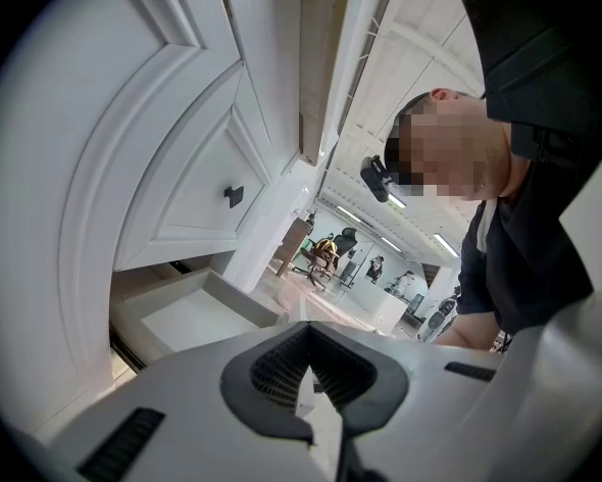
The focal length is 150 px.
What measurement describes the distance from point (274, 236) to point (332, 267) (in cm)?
163.0

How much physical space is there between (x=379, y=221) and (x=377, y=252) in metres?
1.289

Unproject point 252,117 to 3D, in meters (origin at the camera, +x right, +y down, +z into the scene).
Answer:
(-0.060, -0.150, 0.158)

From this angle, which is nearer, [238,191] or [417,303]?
[238,191]

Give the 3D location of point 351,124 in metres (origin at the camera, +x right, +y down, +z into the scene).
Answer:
(0.934, -2.244, 2.476)

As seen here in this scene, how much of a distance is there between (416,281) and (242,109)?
25.034ft

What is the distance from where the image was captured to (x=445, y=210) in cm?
278.7

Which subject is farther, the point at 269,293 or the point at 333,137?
the point at 269,293

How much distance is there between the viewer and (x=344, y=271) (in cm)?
494.1

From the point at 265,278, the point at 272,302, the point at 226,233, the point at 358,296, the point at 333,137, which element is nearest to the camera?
the point at 226,233

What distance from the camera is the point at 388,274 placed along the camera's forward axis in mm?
5487

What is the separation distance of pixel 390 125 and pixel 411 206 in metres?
2.499

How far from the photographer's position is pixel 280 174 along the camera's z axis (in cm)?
37.0

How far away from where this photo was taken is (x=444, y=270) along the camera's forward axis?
4830mm

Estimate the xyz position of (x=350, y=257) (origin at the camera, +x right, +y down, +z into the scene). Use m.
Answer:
(1.662, 0.562, 5.003)

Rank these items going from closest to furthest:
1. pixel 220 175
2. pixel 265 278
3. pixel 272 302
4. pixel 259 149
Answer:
1. pixel 220 175
2. pixel 259 149
3. pixel 272 302
4. pixel 265 278

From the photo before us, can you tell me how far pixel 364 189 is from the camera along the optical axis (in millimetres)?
4407

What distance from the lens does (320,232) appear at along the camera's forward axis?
567.3 centimetres

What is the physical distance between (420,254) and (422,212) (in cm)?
306.3

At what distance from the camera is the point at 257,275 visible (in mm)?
1044

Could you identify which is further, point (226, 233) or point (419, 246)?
point (419, 246)

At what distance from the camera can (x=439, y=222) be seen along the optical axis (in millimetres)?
3329

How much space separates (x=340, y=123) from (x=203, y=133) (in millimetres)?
3172
